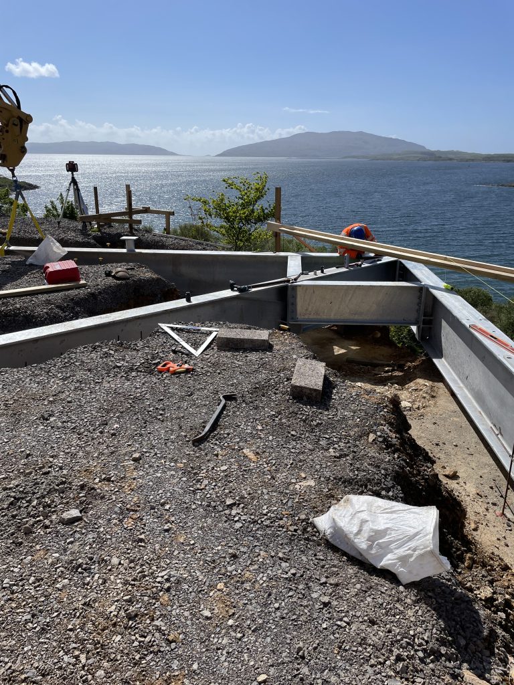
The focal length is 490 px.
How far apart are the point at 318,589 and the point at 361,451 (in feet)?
5.72

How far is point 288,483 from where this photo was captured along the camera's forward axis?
4297 mm

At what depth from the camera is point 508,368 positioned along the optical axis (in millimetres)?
5754

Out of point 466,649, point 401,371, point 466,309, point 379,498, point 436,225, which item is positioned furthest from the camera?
point 436,225

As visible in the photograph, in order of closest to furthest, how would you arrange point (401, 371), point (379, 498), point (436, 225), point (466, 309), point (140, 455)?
point (379, 498) → point (140, 455) → point (466, 309) → point (401, 371) → point (436, 225)

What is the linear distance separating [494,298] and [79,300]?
2008 centimetres

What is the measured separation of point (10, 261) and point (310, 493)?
9859 mm

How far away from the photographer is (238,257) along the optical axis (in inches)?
461

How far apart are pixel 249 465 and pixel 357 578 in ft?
4.81

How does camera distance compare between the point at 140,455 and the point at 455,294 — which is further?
the point at 455,294

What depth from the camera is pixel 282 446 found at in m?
4.84

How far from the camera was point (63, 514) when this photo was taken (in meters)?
3.89

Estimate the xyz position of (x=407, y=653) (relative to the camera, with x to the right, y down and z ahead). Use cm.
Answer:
(87, 181, 286)

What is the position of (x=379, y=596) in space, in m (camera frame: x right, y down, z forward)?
(0.80, 1.66, 3.22)

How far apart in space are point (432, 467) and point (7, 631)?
4.40 meters

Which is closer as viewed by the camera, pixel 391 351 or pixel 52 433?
pixel 52 433

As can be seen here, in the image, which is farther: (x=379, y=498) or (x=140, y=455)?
(x=140, y=455)

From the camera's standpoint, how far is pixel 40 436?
16.2 ft

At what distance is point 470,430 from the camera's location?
25.3 feet

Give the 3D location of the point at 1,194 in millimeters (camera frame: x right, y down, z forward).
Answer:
(-13535, -7838, 26047)

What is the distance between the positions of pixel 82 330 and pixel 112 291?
2.37m

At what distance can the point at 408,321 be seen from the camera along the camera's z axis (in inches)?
370

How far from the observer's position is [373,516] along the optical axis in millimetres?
3559
